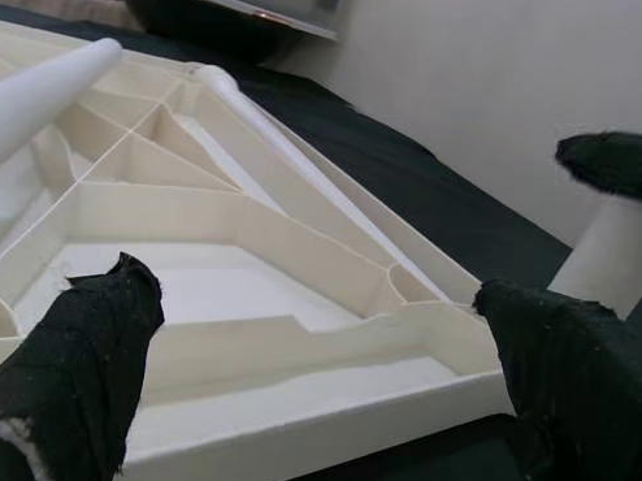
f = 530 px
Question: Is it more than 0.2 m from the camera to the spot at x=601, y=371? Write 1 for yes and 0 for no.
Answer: 0

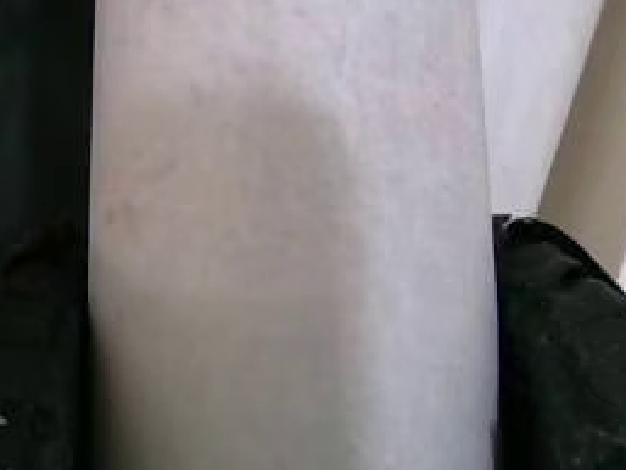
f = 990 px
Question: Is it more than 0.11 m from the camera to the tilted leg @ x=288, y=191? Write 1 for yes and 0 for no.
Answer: 0

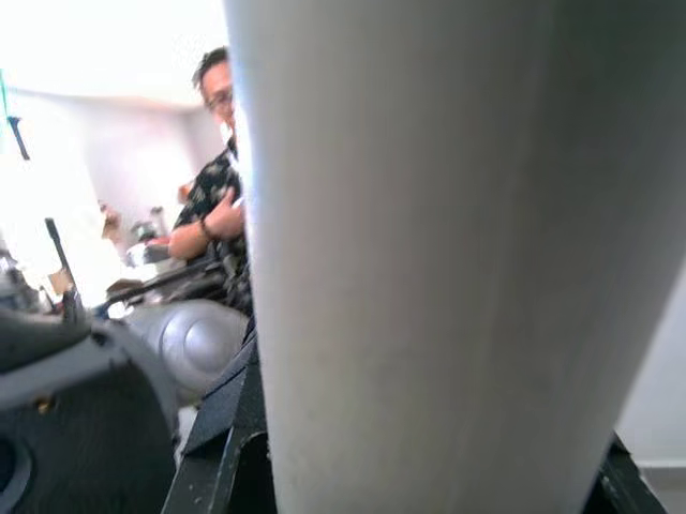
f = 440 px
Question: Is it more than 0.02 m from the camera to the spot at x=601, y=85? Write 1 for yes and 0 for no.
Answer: 1

